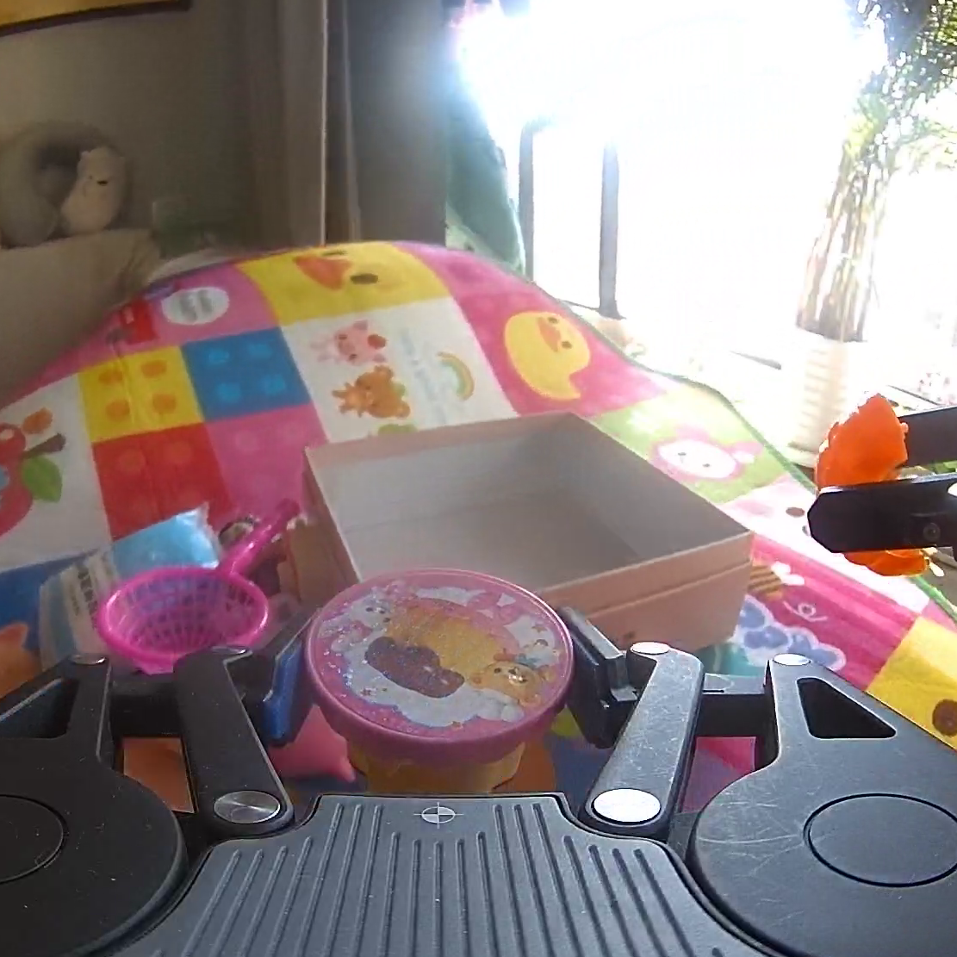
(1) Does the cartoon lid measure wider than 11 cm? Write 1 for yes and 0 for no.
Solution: 0
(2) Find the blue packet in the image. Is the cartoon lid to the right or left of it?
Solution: Right.
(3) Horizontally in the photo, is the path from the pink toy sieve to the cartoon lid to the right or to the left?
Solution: Right.
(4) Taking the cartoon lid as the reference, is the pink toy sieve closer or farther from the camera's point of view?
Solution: Farther.
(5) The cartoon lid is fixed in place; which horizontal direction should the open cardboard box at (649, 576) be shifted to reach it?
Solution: Left.
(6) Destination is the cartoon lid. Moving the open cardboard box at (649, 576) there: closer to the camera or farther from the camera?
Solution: Closer.
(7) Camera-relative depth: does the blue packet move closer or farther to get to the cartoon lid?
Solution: Closer.
